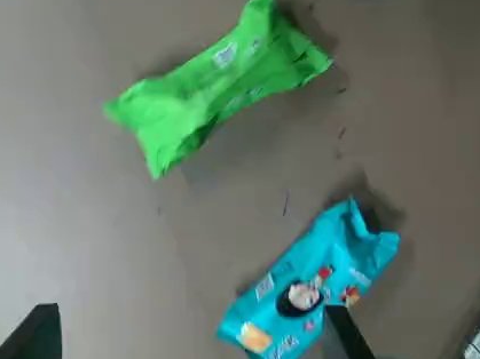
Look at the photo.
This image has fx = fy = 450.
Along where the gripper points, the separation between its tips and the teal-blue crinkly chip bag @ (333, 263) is 11.8 cm.
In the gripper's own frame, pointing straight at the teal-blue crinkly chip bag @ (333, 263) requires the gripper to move down.
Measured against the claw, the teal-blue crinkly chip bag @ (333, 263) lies right.
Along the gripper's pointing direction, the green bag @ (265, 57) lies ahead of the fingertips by 10.0 cm.
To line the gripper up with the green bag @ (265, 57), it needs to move 3.3 cm right.
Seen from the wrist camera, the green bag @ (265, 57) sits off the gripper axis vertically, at 9.7 cm up.
